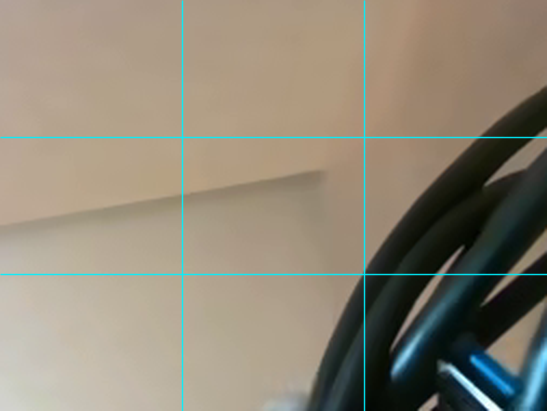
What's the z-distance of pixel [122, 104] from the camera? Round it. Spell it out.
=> sixty-three centimetres
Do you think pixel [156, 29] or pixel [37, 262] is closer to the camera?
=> pixel [156, 29]
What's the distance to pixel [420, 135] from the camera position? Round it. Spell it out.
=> fifty-six centimetres
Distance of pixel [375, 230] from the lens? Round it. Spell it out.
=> seventy-five centimetres
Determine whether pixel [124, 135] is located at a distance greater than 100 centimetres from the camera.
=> no
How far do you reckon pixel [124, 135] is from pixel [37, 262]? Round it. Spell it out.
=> thirty-two centimetres
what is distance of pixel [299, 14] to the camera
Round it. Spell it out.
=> fifty-five centimetres
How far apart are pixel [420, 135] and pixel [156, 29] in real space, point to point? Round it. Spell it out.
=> twenty-two centimetres
